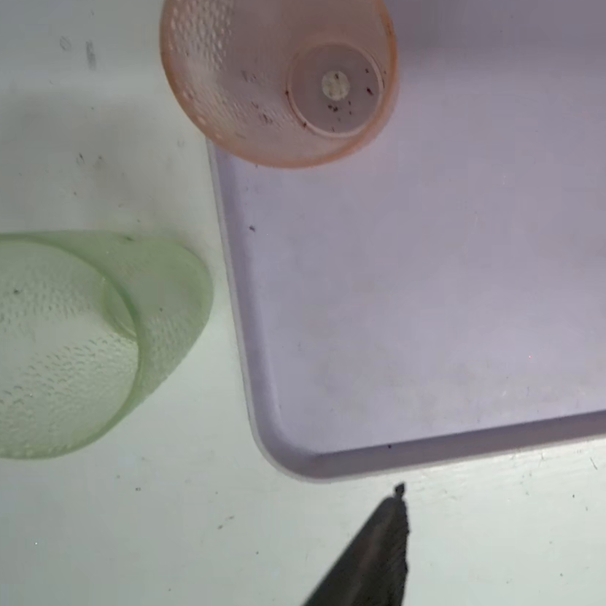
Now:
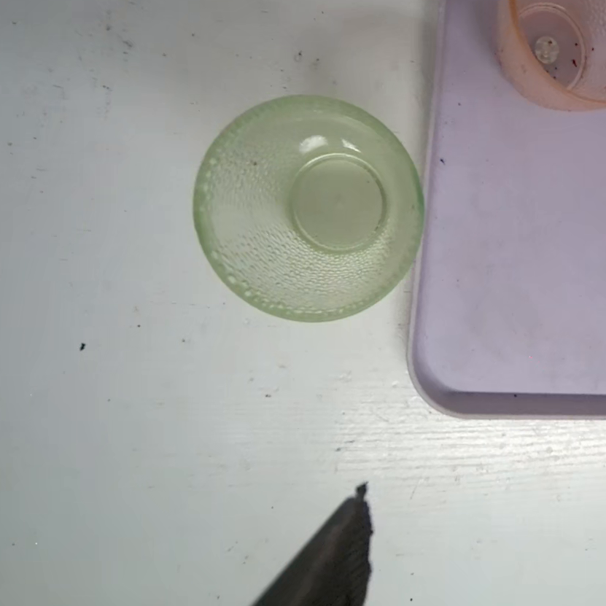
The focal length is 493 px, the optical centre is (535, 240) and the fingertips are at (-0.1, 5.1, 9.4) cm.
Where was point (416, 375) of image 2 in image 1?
[269, 450]
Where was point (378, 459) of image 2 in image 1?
[263, 528]
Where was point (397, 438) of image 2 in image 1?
[276, 506]
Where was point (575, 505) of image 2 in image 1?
[486, 540]
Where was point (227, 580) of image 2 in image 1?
out of view
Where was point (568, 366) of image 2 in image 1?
[443, 406]
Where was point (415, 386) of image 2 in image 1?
[272, 459]
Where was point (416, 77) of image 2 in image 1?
[205, 148]
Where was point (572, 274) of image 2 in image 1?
[424, 312]
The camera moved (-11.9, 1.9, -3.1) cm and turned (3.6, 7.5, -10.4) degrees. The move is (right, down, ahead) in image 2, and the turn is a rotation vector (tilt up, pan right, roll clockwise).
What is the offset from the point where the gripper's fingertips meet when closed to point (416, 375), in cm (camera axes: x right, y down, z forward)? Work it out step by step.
Match in image 1: (269, 450)
Lens distortion: small
With the camera's turn undone = (269, 450) rotated by (-3.6, -7.5, 10.4) degrees = (128, 444)
Disparity in x = 128 - 416 = -288 px
Pixels from centre = 128 - 535 = -407 px
Depth = (focal length * move right - pixels from centre * move ahead) / disparity = (493 * (-11.9) - (-407) * (-3.1)) / (-288) = (-5866.7 - 1261.7) / (-288) = -7128.4 / (-288) = 24.8 cm
Right of the camera: about -6.0 cm
Down from the camera: about 6.4 cm
From the fingertips = (right, down, depth) - fingertips = (-6.0, 6.4, 24.8) - (-0.1, 5.1, 9.4) = (-5.9, 1.3, 15.4) cm
Between the fingers? no
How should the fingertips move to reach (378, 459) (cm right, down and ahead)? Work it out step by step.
Match in image 1: (263, 528)
Lens distortion: small
With the camera's turn undone = (263, 528) rotated by (-3.6, -7.5, 10.4) degrees = (99, 533)
Disparity in x = 99 - 378 = -279 px
Pixels from centre = 99 - 535 = -436 px
Depth = (focal length * move right - pixels from centre * move ahead) / disparity = (493 * (-11.9) - (-436) * (-3.1)) / (-279) = (-5866.7 - 1351.6) / (-279) = -7218.3 / (-279) = 25.9 cm
Right of the camera: about -8.2 cm
Down from the camera: about 10.7 cm
From the fingertips = (right, down, depth) - fingertips = (-8.2, 10.7, 25.9) - (-0.1, 5.1, 9.4) = (-8.1, 5.6, 16.5) cm
Between the fingers? no
